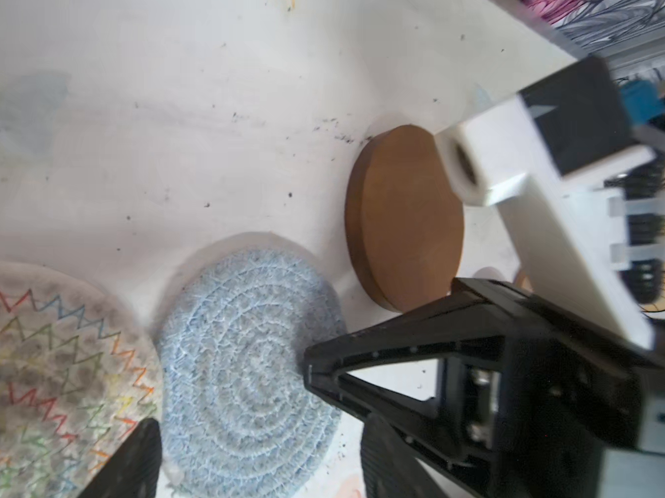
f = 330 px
1. How far is the grey-blue coaster located at [242, 373] to the point at [185, 448]?
1.3 in.
2. So how far away from us is the grey-blue coaster located at [242, 373] in this picture?
5.3 in.
3. For this image, determine the depth of the point at [619, 118].
4.9 in.
4. Check if the point at [267, 8] is closer to camera than the point at [20, 66].
No.
5. Depth estimate for the point at [210, 114], please.
5.3 in.
6. From where this photo was taken, how far away is the point at [185, 448]?
4.6 in.
